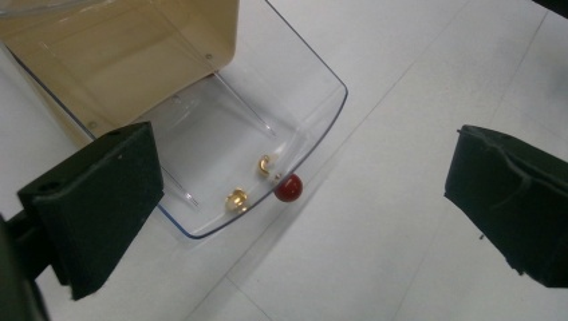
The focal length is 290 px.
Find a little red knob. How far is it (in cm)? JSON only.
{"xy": [288, 187], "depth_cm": 16.3}
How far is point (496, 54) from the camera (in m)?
0.334
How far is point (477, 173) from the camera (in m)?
0.075
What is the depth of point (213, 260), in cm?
16.8
